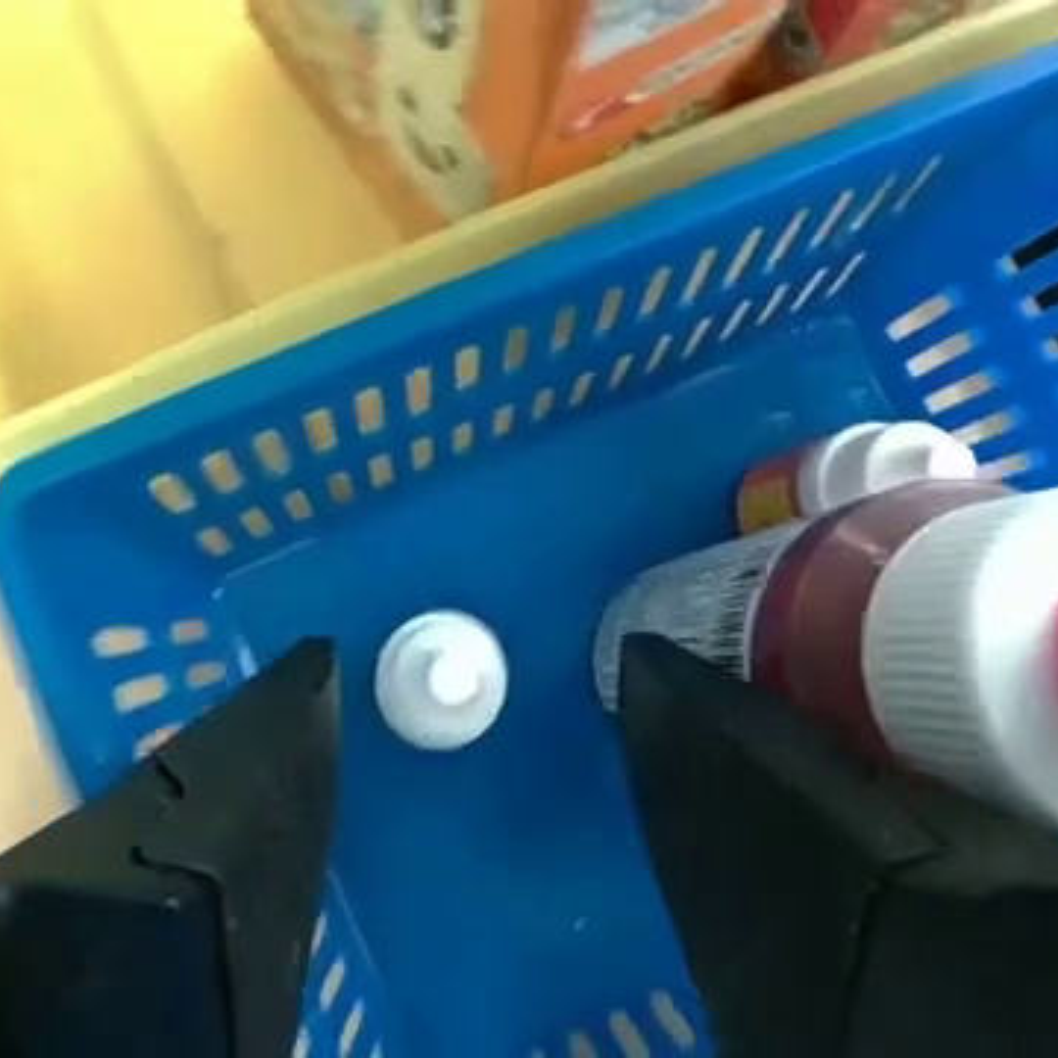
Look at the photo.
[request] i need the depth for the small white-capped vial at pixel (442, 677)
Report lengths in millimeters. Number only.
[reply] 121
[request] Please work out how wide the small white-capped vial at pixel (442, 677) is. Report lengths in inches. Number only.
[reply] 0.7
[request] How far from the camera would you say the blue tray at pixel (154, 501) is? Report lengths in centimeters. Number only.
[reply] 11.9
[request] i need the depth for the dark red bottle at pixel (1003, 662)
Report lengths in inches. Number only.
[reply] 2.6
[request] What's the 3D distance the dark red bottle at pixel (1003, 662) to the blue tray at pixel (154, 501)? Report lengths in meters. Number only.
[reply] 0.091
